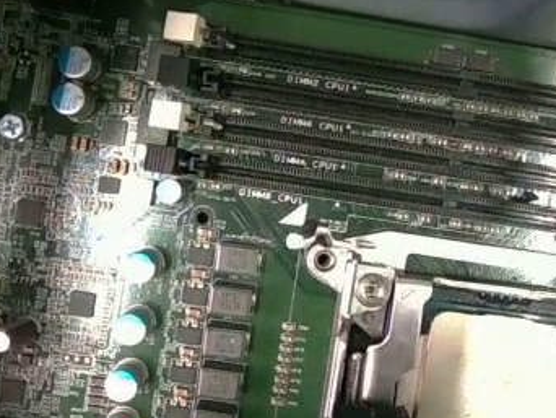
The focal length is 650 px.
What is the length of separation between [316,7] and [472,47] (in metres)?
0.04

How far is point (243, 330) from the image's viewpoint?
162 millimetres

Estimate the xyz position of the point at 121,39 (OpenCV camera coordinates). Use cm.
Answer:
(-4.0, -4.3, 16.7)

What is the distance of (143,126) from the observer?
0.548ft

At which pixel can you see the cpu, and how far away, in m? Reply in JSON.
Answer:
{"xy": [503, 394], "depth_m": 0.160}

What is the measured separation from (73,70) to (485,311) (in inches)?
4.64

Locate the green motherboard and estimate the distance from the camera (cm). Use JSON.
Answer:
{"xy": [251, 322], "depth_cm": 16.9}

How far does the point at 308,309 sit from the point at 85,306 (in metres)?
0.06

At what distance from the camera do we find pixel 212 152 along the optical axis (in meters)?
0.16

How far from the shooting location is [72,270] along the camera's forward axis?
0.17 metres

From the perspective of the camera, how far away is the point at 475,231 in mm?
165

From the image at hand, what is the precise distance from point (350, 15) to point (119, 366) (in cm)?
10.6

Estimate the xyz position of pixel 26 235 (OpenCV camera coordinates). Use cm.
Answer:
(-6.4, 0.7, 16.9)

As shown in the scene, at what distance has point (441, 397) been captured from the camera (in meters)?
0.16

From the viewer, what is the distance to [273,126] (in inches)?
6.46

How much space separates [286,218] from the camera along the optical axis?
6.57 inches
